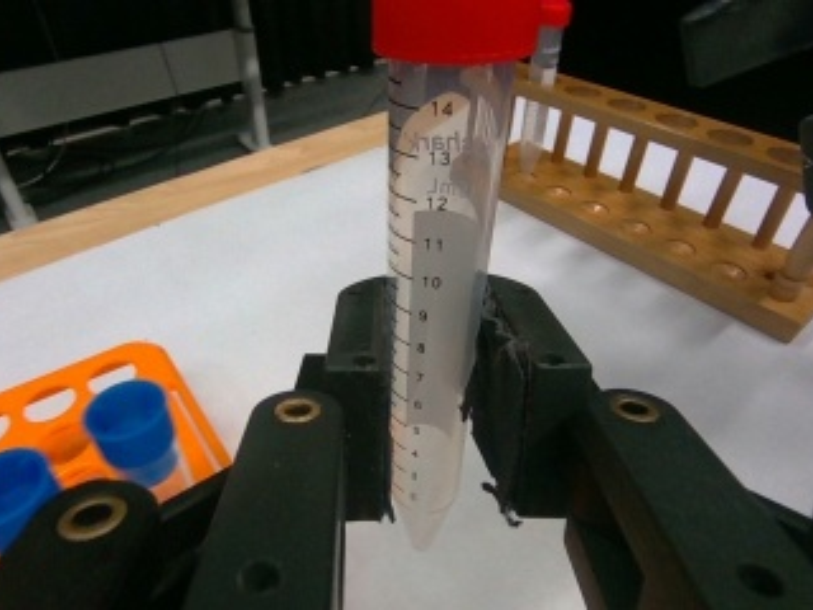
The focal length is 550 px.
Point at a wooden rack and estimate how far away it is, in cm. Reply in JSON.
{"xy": [763, 283], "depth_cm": 30.8}
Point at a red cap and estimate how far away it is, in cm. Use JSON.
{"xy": [466, 31], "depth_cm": 6.0}
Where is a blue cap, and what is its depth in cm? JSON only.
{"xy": [8, 486], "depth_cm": 10.0}
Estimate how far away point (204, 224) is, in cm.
38.3
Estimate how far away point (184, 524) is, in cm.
6.7
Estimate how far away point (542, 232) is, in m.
0.38
